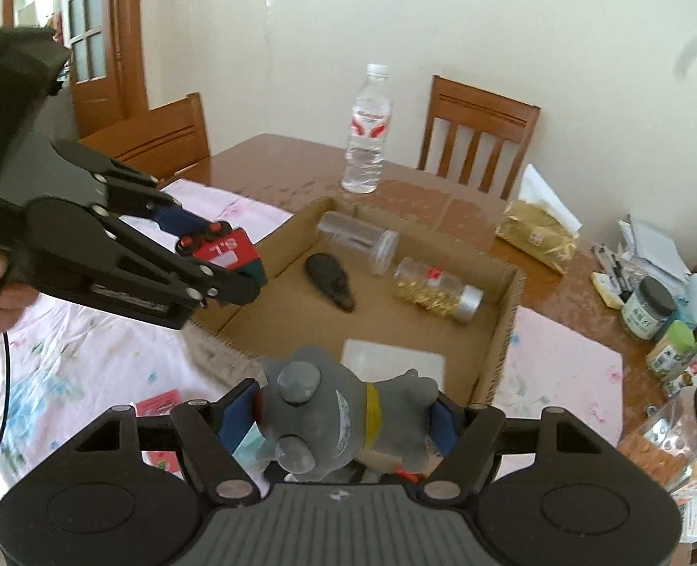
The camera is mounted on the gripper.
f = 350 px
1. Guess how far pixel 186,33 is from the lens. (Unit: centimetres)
~132.5 cm
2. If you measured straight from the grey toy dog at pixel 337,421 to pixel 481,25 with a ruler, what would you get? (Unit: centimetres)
~131.1 cm
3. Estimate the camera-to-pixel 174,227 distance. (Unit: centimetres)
~20.4 cm
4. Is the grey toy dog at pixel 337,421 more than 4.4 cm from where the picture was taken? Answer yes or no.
Yes
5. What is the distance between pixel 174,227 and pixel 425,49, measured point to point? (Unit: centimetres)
~122.5 cm
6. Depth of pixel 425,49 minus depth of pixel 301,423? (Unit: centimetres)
~93.5 cm
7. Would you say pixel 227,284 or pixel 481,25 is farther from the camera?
Pixel 481,25
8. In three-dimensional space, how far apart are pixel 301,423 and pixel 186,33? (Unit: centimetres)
~198.8 cm
